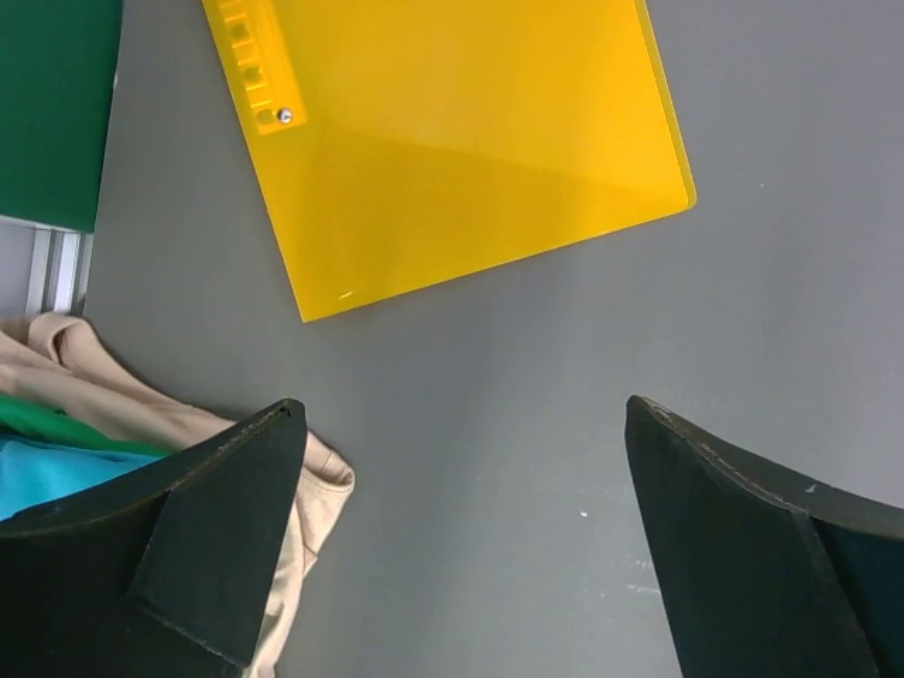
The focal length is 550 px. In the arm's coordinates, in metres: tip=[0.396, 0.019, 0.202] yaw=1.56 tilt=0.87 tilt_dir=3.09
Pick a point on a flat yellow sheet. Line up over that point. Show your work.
Flat yellow sheet: at (452, 141)
Spot straight below the gripper: (454, 370)
Error right in the image ≈ 0.001 m
Error up in the image ≈ 0.133 m
Image right, in the arm's axes = (cos(yaw), sin(yaw)) = (cos(1.56), sin(1.56)) = (0.011, 1.000)
Image up, in the arm's axes = (-sin(yaw), cos(yaw)) = (-1.000, 0.011)
Move = error right × image right + error up × image up = 0.001 × (0.011, 1.000) + 0.133 × (-1.000, 0.011) = (-0.133, 0.002) m
Target = tip + move = (0.396, 0.019) + (-0.133, 0.002) = (0.263, 0.021) m
Distance to move = √((-0.133)² + 0.002²) = 0.133 m
Lined up already (within 0.02 m)? 0.133 ≥ 0.02, so no
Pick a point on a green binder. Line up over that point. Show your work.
Green binder: at (54, 99)
Spot straight below the gripper: (454, 370)
Error right in the image ≈ -0.209 m
Error up in the image ≈ 0.147 m
Image right, in the arm's axes = (cos(yaw), sin(yaw)) = (cos(1.56), sin(1.56)) = (0.011, 1.000)
Image up, in the arm's axes = (-sin(yaw), cos(yaw)) = (-1.000, 0.011)
Move = error right × image right + error up × image up = -0.209 × (0.011, 1.000) + 0.147 × (-1.000, 0.011) = (-0.149, -0.207) m
Target = tip + move = (0.396, 0.019) + (-0.149, -0.207) = (0.247, -0.188) m
Distance to move = √((-0.149)² + (-0.207)²) = 0.255 m
Lined up already (within 0.02 m)? 0.255 ≥ 0.02, so no
